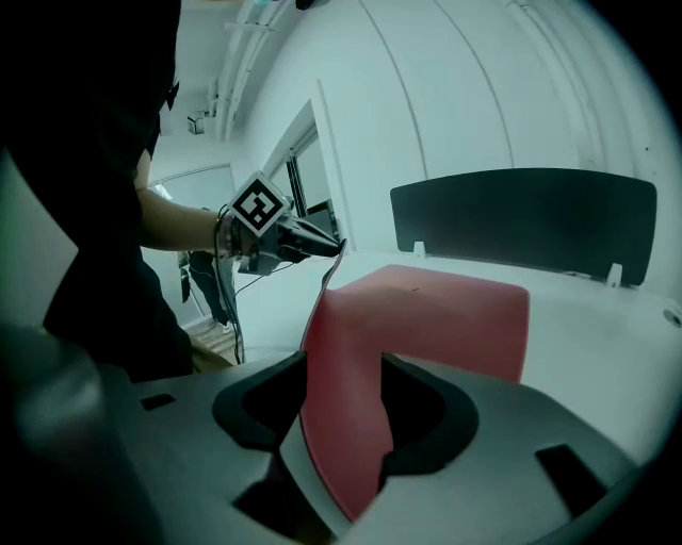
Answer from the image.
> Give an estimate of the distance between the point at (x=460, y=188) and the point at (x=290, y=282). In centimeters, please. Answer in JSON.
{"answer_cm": 62.2}
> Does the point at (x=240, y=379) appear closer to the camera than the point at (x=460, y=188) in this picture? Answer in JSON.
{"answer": true}
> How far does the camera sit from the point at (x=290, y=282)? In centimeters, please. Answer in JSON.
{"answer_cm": 57.6}
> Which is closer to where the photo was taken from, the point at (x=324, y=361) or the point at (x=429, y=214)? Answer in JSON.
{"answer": "point at (x=324, y=361)"}
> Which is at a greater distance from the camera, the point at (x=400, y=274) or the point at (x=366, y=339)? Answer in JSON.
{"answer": "point at (x=400, y=274)"}
